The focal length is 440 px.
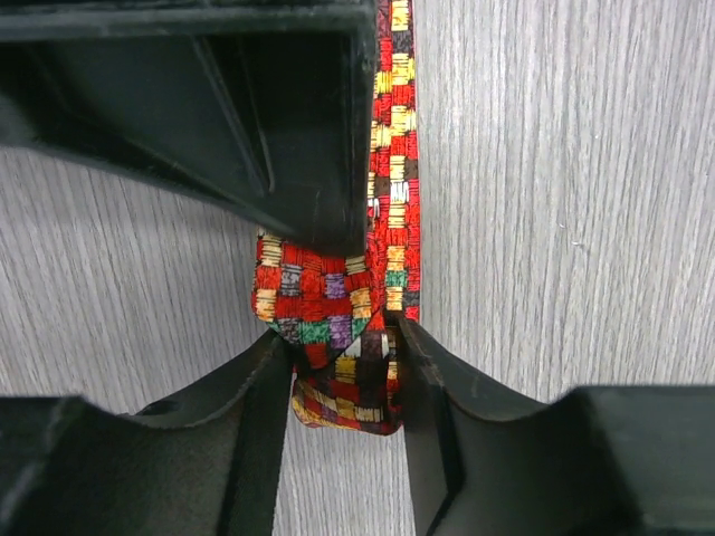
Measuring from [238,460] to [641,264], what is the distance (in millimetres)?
146

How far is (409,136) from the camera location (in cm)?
13.1

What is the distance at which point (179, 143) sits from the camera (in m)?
0.08

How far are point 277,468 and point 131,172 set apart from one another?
0.08m

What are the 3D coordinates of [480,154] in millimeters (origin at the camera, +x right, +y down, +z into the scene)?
(39, -37, 138)

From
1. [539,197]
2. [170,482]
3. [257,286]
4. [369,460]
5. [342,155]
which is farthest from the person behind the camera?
[369,460]

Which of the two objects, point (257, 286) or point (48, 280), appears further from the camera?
point (48, 280)

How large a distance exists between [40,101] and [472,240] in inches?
4.68

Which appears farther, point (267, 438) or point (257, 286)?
point (257, 286)

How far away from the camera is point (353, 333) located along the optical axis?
123 mm

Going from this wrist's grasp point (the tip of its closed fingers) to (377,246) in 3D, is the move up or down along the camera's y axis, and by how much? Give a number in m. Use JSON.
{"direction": "up", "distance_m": 0.026}

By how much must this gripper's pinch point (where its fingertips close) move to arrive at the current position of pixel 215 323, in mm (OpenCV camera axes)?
(-47, 0, 4)

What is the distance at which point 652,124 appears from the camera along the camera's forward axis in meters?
0.14

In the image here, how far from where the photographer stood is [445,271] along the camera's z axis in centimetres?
15.0

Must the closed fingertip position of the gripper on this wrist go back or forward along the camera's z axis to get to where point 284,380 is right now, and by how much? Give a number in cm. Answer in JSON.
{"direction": "back", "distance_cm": 2.6}

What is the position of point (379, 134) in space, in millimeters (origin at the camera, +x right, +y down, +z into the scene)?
(6, -40, 129)

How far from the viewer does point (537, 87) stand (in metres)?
0.13

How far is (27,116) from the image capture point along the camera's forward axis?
0.07m

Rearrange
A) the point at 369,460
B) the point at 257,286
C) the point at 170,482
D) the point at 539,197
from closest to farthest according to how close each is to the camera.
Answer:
the point at 170,482, the point at 257,286, the point at 539,197, the point at 369,460

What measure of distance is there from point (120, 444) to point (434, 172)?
11.9cm

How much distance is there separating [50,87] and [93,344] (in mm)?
111

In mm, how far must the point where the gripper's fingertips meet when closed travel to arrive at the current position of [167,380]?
71

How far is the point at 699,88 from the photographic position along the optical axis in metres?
0.13

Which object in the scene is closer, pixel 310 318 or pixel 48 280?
pixel 310 318

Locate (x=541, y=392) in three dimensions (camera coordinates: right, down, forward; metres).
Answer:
(0.069, 0.046, 0.165)

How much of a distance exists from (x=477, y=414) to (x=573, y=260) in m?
0.11

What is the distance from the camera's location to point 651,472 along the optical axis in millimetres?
31
